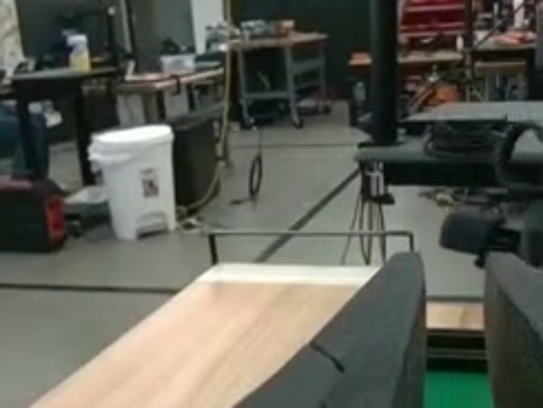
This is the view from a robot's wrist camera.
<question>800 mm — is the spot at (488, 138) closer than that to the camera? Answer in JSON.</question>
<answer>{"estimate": false}</answer>
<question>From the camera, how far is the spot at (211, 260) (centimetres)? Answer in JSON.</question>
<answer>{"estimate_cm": 372.6}</answer>
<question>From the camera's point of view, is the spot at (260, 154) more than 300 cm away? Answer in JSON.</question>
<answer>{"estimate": true}</answer>
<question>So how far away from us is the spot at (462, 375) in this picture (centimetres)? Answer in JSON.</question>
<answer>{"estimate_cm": 73.7}</answer>
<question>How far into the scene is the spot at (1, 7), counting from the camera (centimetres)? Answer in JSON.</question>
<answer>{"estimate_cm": 483.5}</answer>
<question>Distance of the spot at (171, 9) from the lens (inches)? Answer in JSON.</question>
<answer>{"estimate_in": 220.8}</answer>
